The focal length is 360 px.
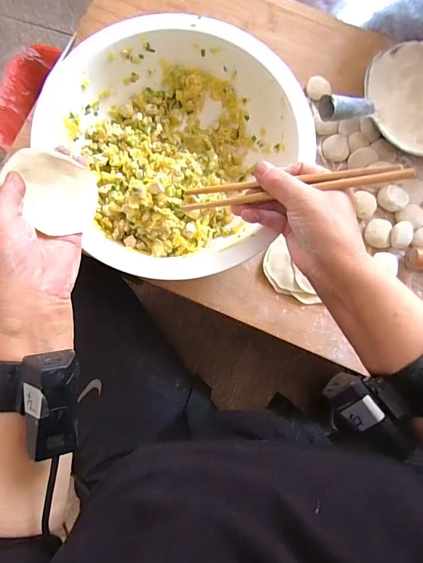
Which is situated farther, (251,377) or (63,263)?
(251,377)

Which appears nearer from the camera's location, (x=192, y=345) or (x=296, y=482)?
(x=296, y=482)

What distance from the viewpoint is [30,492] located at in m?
0.26

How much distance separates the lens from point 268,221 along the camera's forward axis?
0.34m

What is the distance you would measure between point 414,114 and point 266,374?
62.6 cm

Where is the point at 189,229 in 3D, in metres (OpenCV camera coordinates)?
(-0.025, -0.055, 0.382)

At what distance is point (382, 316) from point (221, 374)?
66.9cm

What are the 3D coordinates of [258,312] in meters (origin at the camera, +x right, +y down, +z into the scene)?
(0.057, 0.037, 0.442)

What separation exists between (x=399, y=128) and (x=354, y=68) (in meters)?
0.11

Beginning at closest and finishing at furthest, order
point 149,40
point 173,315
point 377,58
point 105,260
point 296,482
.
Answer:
point 296,482
point 105,260
point 149,40
point 377,58
point 173,315

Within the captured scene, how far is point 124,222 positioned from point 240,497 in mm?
267

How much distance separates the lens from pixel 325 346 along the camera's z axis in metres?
0.44

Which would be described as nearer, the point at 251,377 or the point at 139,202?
the point at 139,202

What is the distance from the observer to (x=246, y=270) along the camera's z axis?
0.44 metres

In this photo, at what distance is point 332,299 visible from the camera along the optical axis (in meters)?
0.30

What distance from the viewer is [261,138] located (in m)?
0.43

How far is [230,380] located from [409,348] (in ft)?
2.20

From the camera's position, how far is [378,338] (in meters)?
0.28

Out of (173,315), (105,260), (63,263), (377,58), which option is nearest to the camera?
(63,263)

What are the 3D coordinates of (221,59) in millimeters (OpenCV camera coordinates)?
(11, -253, 405)

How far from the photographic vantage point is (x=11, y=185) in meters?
0.27

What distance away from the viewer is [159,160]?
39.3 cm

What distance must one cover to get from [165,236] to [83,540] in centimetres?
26.3
